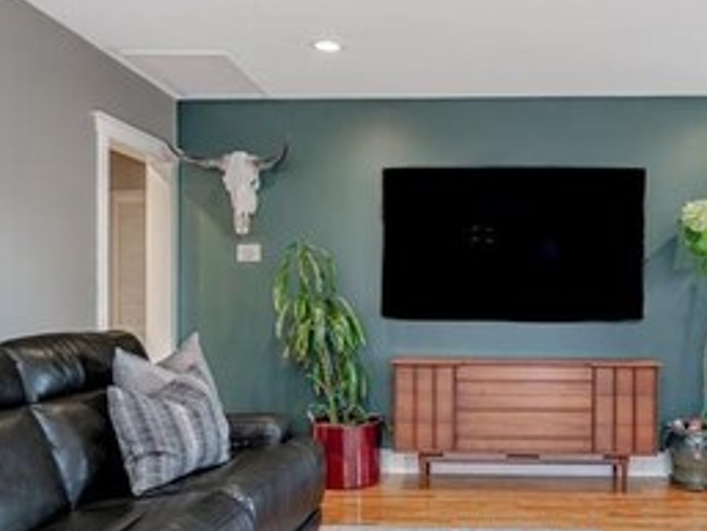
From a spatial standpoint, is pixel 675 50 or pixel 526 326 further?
pixel 526 326

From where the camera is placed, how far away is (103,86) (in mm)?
4034

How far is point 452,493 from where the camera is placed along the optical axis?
13.0 feet

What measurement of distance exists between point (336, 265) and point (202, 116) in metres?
1.31

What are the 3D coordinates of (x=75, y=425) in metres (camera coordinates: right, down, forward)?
(-0.93, 0.57, 2.65)

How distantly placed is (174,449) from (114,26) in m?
2.06

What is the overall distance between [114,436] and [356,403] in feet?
6.17

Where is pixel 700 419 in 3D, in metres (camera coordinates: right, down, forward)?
(2.13, 0.94, 4.00)

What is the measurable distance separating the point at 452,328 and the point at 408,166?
108 centimetres

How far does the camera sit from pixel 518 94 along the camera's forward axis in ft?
14.5

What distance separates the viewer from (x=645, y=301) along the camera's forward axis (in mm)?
4268

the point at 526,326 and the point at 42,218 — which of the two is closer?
the point at 42,218

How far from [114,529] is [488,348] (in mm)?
2834

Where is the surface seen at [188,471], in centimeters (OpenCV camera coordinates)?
(-57, 76, 268)

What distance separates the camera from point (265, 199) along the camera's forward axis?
4834mm

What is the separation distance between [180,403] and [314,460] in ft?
2.00

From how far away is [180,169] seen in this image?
4.92 meters

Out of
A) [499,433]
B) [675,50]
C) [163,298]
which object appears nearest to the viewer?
[675,50]

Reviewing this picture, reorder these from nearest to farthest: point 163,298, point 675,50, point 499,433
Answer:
point 675,50 < point 499,433 < point 163,298

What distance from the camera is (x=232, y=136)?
4.89m

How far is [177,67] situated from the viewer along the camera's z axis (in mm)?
4201

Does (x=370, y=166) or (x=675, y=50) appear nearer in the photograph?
(x=675, y=50)

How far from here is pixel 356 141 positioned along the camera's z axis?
15.4ft
